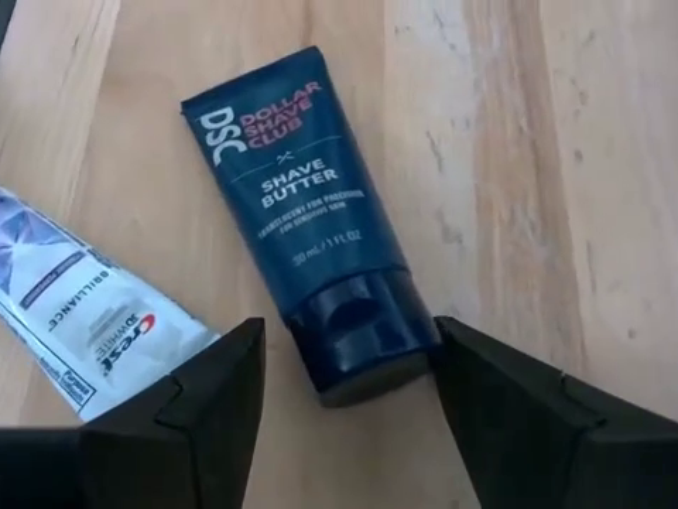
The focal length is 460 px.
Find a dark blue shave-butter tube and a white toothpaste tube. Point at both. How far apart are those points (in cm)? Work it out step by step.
Dark blue shave-butter tube: pixel (300, 198), depth ≈ 10.1 cm
White toothpaste tube: pixel (61, 306), depth ≈ 11.1 cm
Difference across the image ≈ 6.3 cm
Depth difference = 11.1 − 10.1 = 1.0 cm
Distance = √(difference across the image² + depth difference²) = √(6.3² + 1.0²) = 6.4 cm
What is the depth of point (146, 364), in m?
0.111
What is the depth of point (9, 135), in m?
0.150
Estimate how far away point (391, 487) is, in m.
0.101
